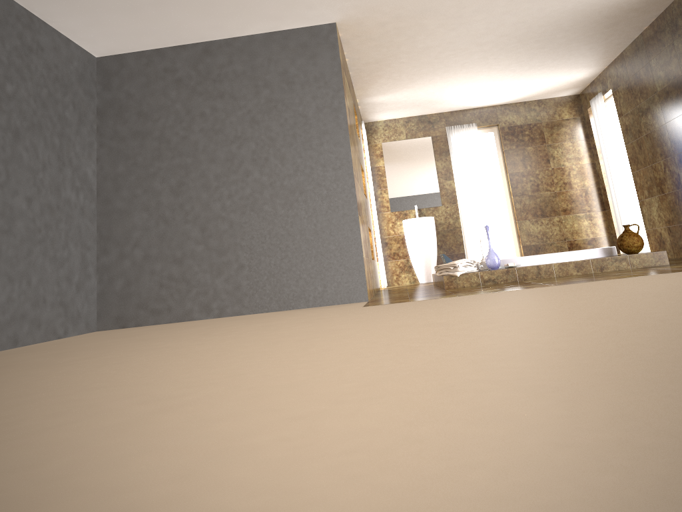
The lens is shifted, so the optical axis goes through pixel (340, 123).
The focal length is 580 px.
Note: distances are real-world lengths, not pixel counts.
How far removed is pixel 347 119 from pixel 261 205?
1081 millimetres

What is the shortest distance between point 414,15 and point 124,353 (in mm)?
3865

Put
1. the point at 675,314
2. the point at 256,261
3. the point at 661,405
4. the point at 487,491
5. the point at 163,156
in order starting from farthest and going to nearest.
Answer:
the point at 163,156 > the point at 256,261 > the point at 675,314 > the point at 661,405 > the point at 487,491

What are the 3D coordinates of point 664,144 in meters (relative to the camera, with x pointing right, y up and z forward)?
(3.56, -0.23, 6.33)

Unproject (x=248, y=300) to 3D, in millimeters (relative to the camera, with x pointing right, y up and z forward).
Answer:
(-774, -1482, 4828)

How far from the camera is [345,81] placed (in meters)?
5.61

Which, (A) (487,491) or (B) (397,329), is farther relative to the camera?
(B) (397,329)

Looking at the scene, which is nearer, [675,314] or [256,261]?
[675,314]

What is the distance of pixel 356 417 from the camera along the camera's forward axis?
95cm

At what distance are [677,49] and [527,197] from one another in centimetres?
334

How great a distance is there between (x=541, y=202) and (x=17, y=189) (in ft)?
22.6

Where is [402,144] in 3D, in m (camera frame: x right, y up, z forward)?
(0.95, -0.32, 8.90)

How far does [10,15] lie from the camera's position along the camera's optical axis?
429 centimetres

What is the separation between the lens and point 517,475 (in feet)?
2.02

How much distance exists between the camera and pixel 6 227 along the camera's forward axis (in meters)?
3.94

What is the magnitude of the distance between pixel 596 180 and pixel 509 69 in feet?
8.25

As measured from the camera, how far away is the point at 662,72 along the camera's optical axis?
617 cm

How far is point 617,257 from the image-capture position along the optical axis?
5.19m

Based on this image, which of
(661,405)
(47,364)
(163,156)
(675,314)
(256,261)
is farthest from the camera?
(163,156)

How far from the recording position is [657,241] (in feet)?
22.4

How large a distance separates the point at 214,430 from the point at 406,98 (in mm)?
7187

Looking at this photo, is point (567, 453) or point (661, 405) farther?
point (661, 405)

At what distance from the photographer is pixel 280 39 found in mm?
5379
